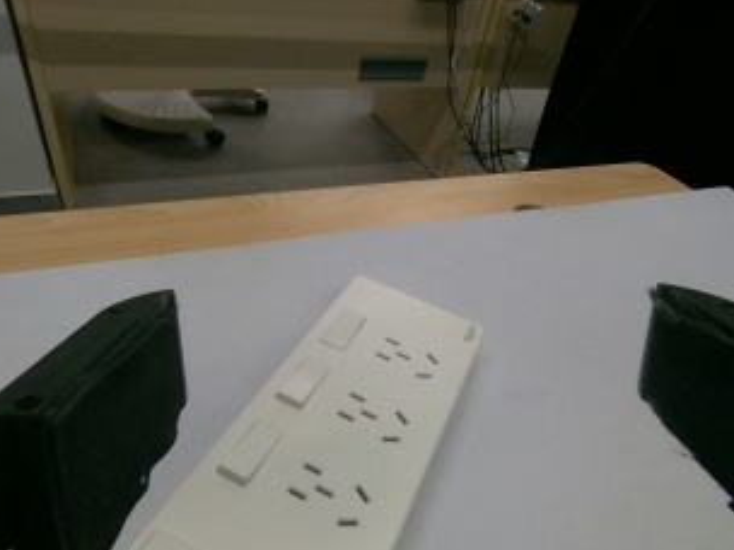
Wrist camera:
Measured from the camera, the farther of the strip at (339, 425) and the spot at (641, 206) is the spot at (641, 206).
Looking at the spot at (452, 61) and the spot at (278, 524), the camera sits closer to the spot at (278, 524).
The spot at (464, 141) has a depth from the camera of 180.6 centimetres.
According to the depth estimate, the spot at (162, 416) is 8.3 centimetres from the camera.
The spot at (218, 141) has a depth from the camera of 183.7 centimetres.
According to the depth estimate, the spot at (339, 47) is 145.5 centimetres from the camera.
